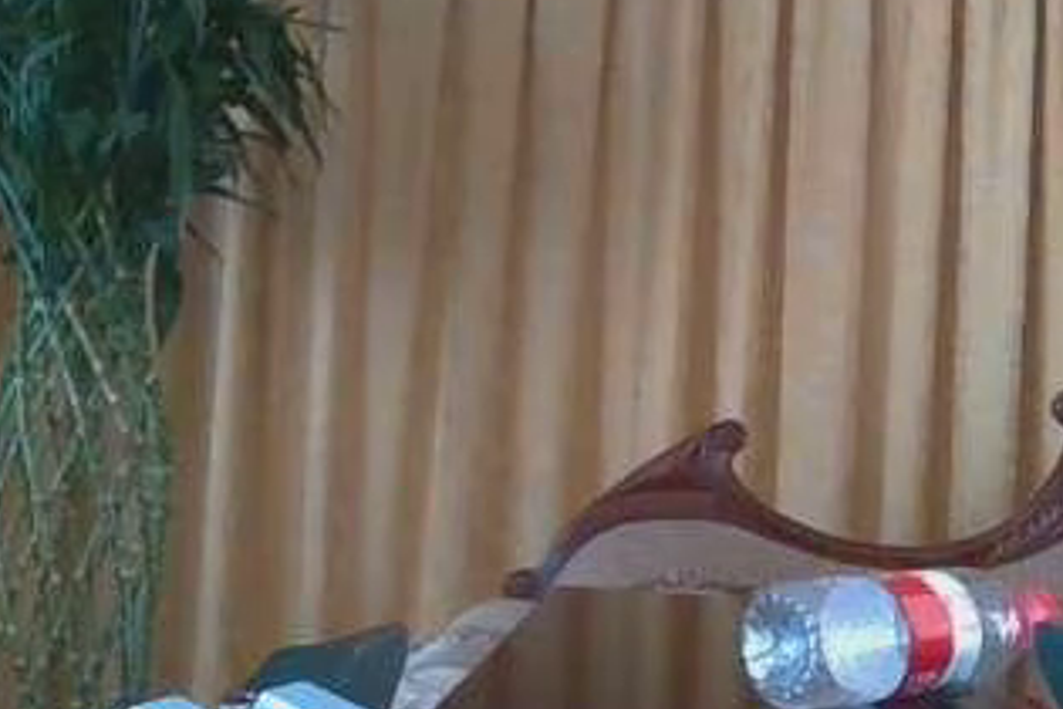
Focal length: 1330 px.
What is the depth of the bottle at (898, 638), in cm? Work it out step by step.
Actual size: about 6.3 cm
Edge pixels: (893, 571), (904, 698)
Size in the image = sqrt((904 - 893)^2 + (698 - 571)^2) = 127 px
Depth = focal length * actual size / size in the image = 1330 * 6.3 / 127 = 66.0 cm
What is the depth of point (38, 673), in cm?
211.8
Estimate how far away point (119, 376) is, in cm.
208.2
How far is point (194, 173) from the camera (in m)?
1.952
